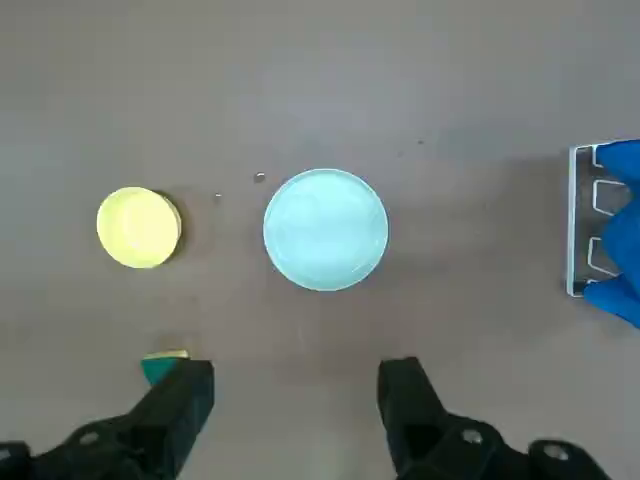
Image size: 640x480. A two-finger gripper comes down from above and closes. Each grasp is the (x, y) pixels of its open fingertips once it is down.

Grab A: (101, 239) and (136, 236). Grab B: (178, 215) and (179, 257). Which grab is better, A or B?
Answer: A

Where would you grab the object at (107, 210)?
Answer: [[150, 242], [156, 273]]

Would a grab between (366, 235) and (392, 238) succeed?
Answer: Yes

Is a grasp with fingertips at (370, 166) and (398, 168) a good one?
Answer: No

